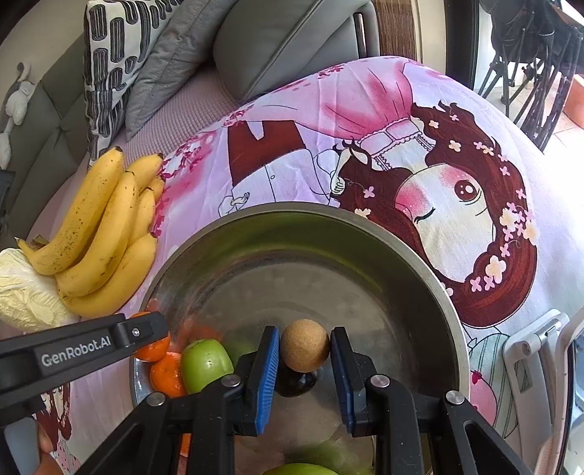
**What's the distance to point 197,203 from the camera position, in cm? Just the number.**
25.0

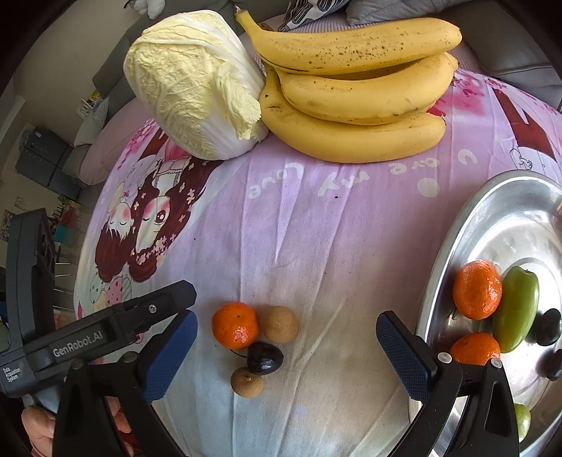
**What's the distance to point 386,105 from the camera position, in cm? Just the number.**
11.7

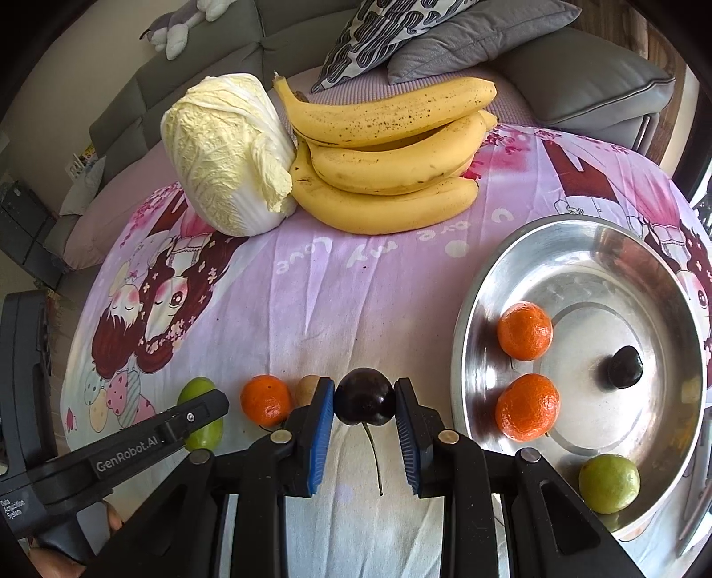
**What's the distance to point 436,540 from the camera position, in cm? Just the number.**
12.3

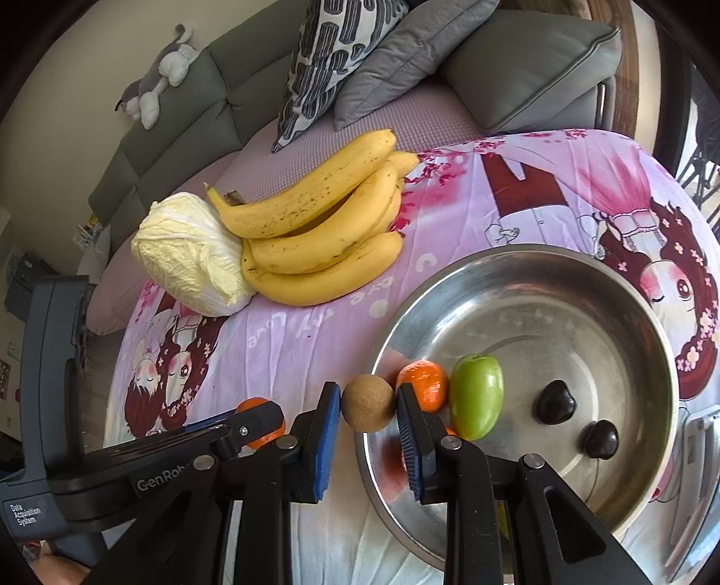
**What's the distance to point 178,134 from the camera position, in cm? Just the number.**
80.5

